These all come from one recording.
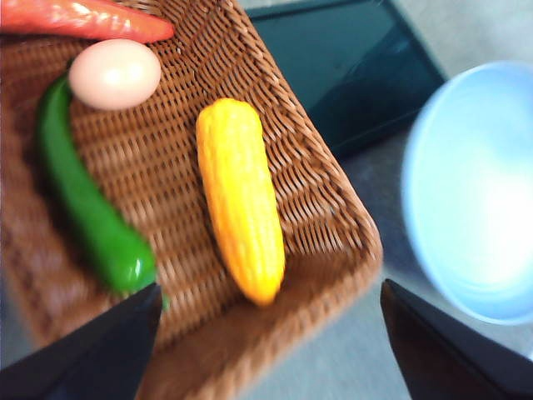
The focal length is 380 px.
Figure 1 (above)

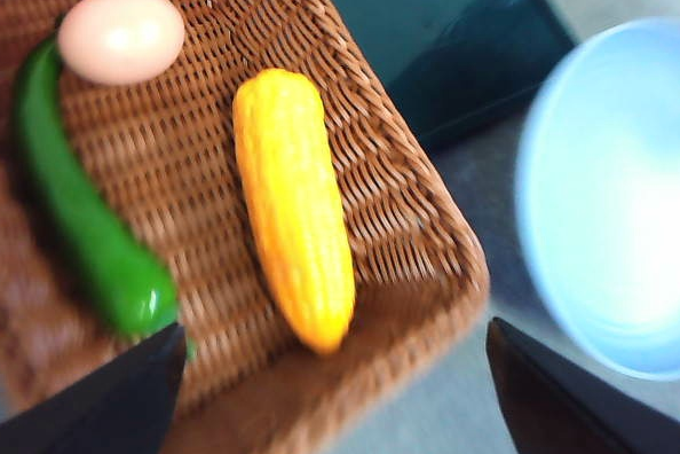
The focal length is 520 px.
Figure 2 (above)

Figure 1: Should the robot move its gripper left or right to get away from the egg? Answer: Right
